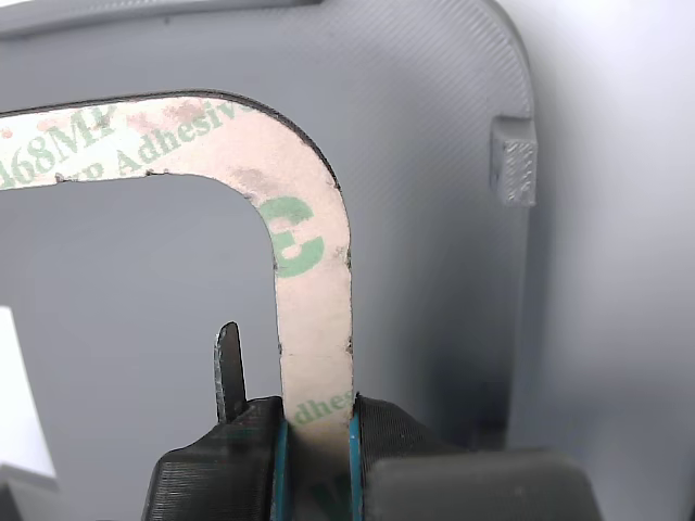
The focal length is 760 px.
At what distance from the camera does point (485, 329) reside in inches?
6.63

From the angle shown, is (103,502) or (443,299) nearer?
(443,299)

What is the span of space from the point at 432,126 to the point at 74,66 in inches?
3.33

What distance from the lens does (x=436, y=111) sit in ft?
0.492

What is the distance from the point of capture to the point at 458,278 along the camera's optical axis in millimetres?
165

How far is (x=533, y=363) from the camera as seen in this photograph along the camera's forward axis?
0.742ft

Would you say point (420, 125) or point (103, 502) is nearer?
point (420, 125)

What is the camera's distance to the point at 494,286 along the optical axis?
16.4cm

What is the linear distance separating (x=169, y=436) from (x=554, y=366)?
11.8 cm

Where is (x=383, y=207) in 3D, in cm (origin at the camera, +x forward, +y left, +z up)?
(16.2, -0.5, 1.5)

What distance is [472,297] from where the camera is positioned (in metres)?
0.166

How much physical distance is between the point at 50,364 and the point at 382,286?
0.105 meters

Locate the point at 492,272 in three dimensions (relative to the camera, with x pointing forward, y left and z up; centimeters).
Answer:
(16.2, -2.9, 0.1)

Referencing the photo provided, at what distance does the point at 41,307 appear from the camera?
0.194 metres

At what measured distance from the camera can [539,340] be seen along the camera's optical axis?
0.223 meters

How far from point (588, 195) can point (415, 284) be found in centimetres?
6.7

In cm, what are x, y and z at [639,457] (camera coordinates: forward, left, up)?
(23.3, -9.6, -6.2)

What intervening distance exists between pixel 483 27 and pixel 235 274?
8.2cm

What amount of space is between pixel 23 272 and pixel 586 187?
0.161m

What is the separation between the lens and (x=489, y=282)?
163 millimetres
